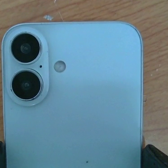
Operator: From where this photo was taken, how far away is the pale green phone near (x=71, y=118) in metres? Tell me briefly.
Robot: I'd estimate 0.085 metres.
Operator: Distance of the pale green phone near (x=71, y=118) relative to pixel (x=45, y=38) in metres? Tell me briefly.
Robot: Somewhere around 0.040 metres.
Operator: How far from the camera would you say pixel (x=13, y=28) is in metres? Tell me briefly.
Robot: Around 0.081 metres.
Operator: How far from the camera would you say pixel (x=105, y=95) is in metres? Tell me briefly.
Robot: It's roughly 0.086 metres from the lens.
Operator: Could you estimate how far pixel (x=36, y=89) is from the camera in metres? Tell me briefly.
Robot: It's about 0.082 metres away.
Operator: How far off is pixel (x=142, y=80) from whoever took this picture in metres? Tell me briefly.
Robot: Pixel (x=142, y=80) sits about 0.089 metres away.
